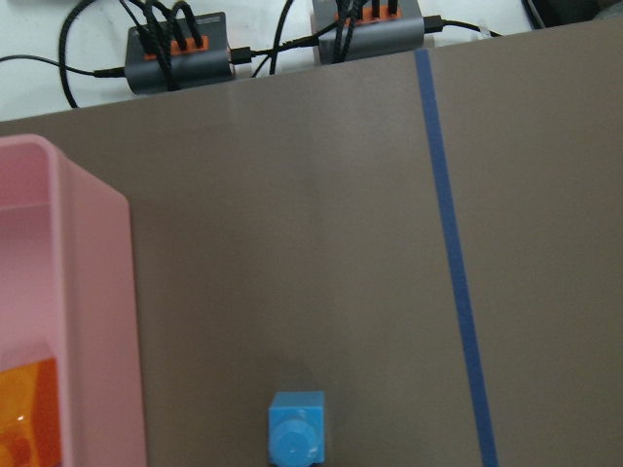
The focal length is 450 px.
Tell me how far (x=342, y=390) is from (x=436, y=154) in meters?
0.17

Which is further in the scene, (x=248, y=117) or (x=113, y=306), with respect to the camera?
(x=248, y=117)

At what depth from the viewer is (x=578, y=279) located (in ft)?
0.98

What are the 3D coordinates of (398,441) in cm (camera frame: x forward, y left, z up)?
(29.1, -5.5, -13.5)

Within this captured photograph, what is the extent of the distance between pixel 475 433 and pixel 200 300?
0.20m

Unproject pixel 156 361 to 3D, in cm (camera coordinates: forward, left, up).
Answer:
(30.0, 10.4, -8.6)

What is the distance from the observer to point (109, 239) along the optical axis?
0.27 meters

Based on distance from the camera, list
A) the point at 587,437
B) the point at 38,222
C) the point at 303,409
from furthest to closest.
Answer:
1. the point at 38,222
2. the point at 587,437
3. the point at 303,409

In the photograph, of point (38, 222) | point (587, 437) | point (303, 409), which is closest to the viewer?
point (303, 409)

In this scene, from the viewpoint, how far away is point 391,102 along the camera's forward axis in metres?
0.32

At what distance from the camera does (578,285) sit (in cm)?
29.8

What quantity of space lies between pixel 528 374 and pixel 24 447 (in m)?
0.31

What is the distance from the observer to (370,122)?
0.31m

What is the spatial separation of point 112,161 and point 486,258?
0.873 ft

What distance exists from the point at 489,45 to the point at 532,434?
264 mm

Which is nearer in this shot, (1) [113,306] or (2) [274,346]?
(1) [113,306]

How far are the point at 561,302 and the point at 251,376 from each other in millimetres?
210

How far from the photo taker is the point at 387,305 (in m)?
0.30

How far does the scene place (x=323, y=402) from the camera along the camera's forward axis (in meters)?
0.27

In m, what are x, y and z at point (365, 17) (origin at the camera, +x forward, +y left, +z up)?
(0.398, -0.047, 0.190)

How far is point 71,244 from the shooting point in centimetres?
21.6

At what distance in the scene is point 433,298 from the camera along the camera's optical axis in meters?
0.30

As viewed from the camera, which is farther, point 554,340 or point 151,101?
point 151,101
